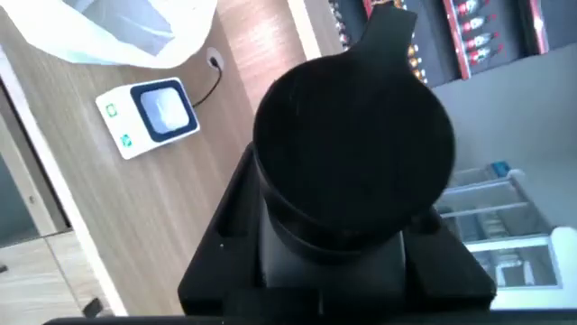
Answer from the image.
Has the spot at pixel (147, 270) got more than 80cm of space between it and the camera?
no

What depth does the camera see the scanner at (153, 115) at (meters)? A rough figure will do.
0.42m

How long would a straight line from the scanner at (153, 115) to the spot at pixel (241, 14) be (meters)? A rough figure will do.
0.41m

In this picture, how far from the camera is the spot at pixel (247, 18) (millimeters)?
704mm

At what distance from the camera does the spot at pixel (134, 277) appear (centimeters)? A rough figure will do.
41cm

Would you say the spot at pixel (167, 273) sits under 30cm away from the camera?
no

